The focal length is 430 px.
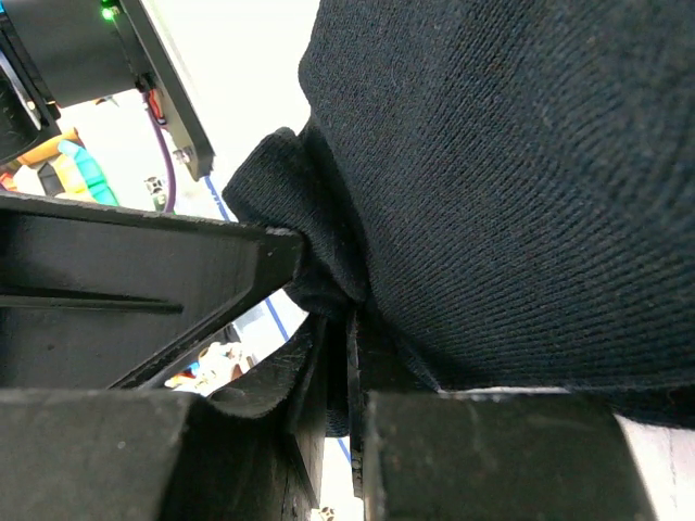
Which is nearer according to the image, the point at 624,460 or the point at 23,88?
the point at 624,460

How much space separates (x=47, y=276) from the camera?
103 millimetres

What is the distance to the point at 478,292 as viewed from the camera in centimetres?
8.7

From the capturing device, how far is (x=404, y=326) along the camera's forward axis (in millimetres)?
113

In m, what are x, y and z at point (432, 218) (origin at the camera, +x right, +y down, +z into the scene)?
(0.016, -0.008, 0.090)

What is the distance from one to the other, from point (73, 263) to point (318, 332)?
6.4cm

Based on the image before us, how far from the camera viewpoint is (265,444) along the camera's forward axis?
0.060m

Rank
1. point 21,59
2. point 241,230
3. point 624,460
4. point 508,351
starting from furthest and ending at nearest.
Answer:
point 21,59 → point 241,230 → point 508,351 → point 624,460

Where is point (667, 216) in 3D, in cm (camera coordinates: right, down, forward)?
(3.8, -0.5, 5.2)

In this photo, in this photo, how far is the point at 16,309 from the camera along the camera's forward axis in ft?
0.337

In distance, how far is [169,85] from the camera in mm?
262

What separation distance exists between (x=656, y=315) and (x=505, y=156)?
32 millimetres

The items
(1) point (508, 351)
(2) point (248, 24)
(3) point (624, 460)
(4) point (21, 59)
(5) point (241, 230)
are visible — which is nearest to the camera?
(3) point (624, 460)

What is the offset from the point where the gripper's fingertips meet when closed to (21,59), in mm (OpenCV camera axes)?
(-191, -135, 98)

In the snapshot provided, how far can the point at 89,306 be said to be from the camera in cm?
10.1

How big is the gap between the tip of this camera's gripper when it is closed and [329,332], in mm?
18

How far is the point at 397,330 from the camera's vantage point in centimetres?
11.7

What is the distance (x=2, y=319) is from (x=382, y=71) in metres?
0.107

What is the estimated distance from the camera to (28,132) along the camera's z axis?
25.3cm

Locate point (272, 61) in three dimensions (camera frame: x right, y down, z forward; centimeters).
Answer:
(-2.8, -6.6, 14.1)

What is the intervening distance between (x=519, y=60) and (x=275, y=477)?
0.073 metres

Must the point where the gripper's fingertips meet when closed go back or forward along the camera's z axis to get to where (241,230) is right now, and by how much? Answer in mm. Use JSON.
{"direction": "back", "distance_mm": 39}

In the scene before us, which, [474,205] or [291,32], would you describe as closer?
[474,205]

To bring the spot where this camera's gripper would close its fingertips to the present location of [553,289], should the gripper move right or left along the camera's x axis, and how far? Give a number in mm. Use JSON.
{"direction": "right", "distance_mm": 39}

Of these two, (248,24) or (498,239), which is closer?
(498,239)

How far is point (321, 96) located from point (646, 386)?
0.092 m
